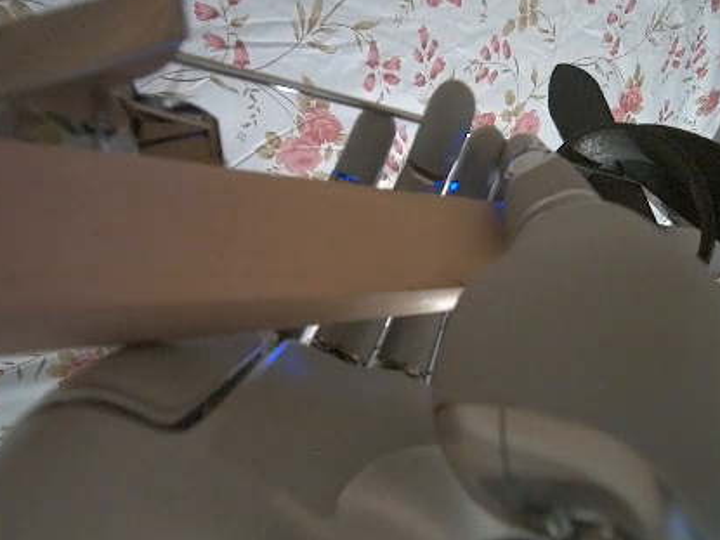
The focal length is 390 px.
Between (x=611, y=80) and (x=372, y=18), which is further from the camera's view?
(x=611, y=80)

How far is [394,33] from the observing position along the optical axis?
1.671 ft

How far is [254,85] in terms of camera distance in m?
0.503

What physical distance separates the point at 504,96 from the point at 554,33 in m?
0.108

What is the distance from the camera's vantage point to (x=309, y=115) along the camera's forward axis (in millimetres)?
537

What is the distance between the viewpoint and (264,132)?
0.535 m

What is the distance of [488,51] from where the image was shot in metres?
0.555

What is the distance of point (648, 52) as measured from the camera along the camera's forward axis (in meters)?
0.641

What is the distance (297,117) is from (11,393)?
1.899 feet

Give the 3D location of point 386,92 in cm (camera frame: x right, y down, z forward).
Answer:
(4.0, -22.8, 54.8)

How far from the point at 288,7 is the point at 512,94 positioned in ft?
1.162

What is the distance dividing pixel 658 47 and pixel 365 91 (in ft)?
1.830

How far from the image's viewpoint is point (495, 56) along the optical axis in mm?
562

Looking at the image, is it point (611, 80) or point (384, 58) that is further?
point (611, 80)

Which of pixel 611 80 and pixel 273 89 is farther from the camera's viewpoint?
pixel 611 80

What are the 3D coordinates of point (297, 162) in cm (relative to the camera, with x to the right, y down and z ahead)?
(-8.4, -14.0, 56.8)

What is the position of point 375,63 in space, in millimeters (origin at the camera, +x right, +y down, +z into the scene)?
(24, -253, 523)

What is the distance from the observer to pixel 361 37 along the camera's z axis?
50.1cm

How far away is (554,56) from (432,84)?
21.5 cm

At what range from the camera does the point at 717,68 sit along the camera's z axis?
2.356ft

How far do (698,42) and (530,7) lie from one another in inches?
16.59
